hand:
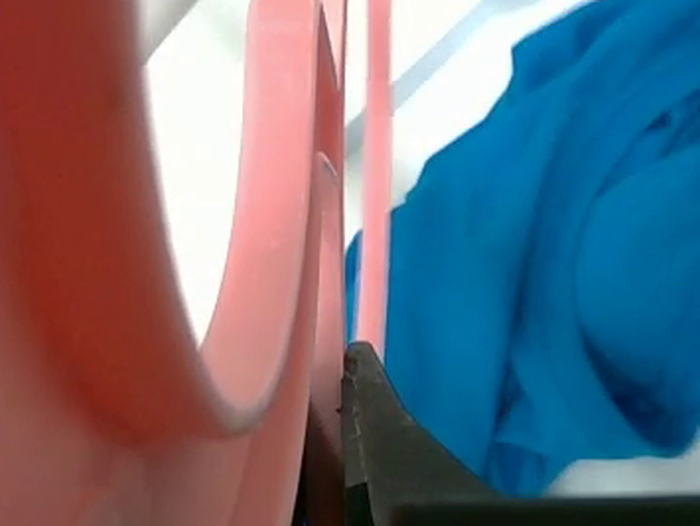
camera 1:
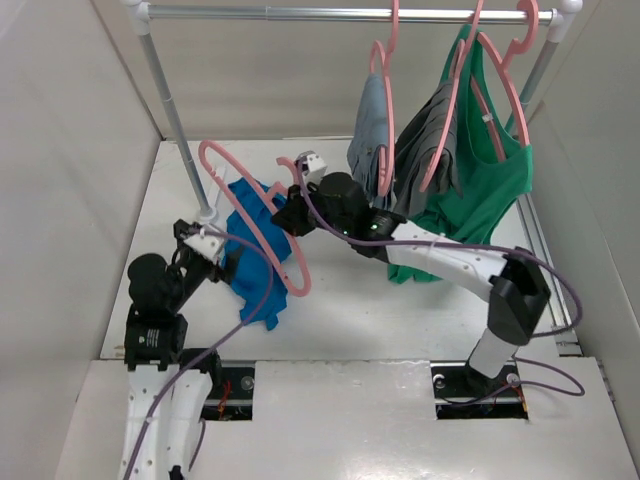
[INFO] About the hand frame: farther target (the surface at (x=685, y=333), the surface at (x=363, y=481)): The surface at (x=685, y=333)
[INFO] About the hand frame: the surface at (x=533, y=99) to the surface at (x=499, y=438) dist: 148 millimeters
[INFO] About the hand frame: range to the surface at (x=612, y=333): 307 millimeters
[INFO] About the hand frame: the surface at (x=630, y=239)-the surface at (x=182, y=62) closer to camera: The surface at (x=630, y=239)
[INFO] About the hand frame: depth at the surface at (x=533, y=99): 345 millimeters
